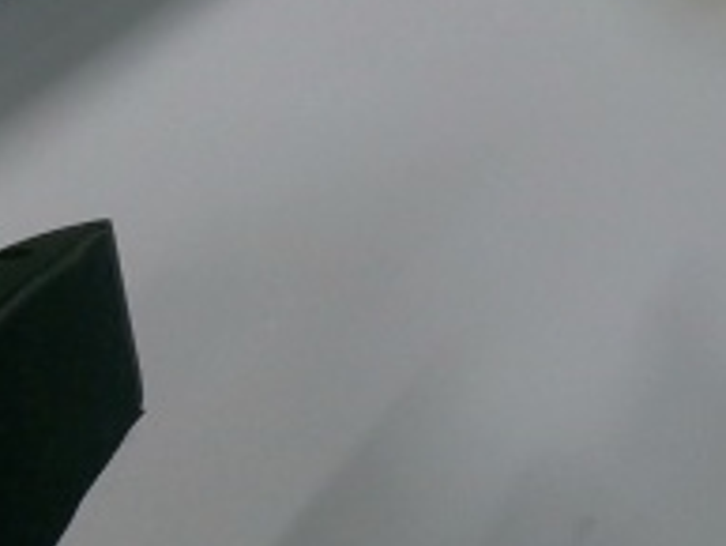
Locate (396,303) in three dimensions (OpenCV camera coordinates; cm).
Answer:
(0.7, 0.6, 15.3)

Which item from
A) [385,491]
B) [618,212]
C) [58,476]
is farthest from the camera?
[618,212]

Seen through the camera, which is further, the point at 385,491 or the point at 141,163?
the point at 141,163

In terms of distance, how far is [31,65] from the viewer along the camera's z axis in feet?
0.662

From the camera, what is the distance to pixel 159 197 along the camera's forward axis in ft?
0.574

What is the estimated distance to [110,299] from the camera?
0.310ft

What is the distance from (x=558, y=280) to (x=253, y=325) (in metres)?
0.057

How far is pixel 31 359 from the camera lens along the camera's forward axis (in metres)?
0.081

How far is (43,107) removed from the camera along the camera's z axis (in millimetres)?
194

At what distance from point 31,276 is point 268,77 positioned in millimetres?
117

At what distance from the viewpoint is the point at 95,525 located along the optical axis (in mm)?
138

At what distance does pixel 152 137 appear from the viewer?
0.605 feet

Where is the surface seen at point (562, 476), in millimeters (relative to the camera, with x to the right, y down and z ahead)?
(33, 33, 131)

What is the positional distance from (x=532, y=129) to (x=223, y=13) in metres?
0.084

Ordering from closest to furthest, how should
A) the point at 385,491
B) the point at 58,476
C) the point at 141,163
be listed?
1. the point at 58,476
2. the point at 385,491
3. the point at 141,163

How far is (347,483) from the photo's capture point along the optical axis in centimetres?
13.6

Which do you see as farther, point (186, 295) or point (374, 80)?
point (374, 80)

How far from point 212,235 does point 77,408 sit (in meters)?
0.082

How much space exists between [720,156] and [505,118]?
0.150 ft

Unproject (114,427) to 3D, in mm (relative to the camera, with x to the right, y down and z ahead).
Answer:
(-28, 17, 96)

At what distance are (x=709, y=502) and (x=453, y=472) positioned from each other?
0.041 m

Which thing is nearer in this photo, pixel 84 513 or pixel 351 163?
pixel 84 513

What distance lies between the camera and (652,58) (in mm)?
179
